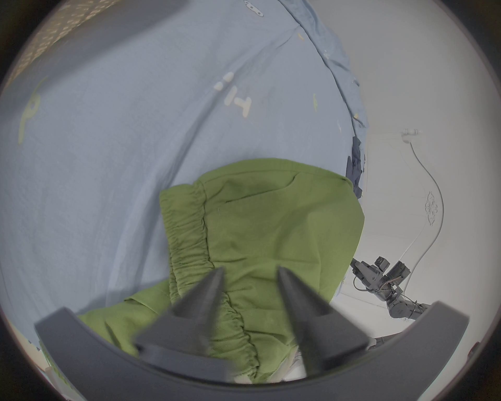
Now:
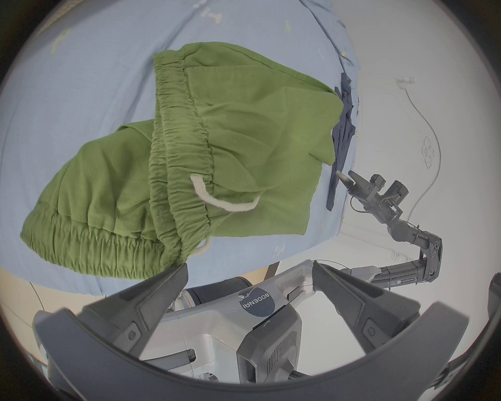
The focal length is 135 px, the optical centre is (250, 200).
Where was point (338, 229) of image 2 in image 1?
[339, 290]
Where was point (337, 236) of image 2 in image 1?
[336, 296]
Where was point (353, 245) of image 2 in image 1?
[353, 306]
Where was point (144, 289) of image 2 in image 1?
on the gripper
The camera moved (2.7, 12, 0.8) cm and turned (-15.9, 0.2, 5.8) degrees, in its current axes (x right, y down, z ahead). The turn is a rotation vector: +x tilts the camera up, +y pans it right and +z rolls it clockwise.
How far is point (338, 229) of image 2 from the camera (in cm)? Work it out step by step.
In image 1: (339, 290)
Lens distortion: too large to triangulate
Depth by eye ≈ 81.1 cm
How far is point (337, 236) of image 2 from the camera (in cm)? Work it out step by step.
In image 1: (336, 296)
Lens distortion: too large to triangulate
Depth by eye ≈ 83.5 cm
